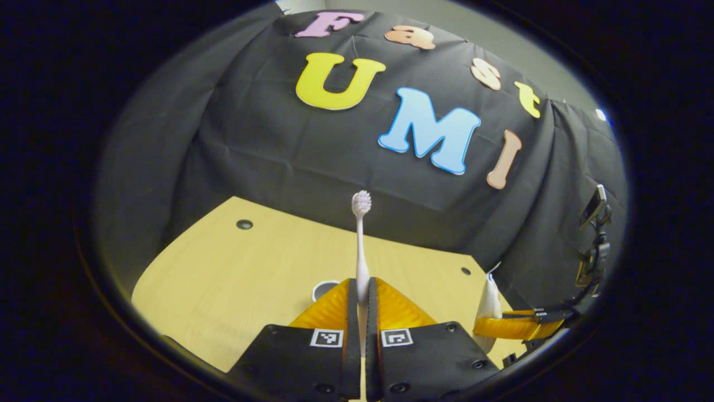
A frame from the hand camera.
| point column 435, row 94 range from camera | 601 mm |
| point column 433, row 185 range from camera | 765 mm |
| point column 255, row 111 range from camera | 641 mm |
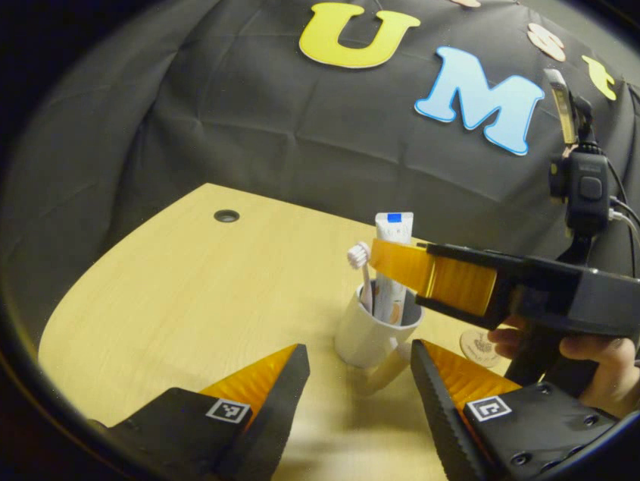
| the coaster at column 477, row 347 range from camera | 325 mm |
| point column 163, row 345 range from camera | 227 mm |
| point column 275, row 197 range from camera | 828 mm |
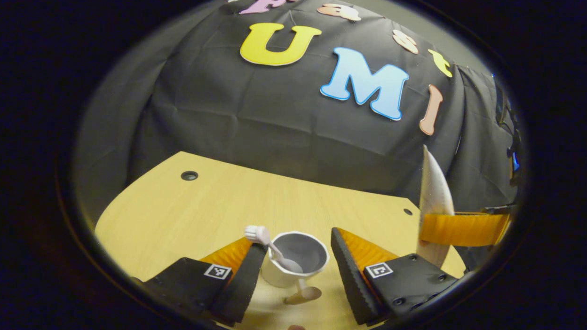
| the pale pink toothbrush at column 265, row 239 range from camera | 119 mm |
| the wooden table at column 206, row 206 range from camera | 319 mm |
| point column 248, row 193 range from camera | 436 mm |
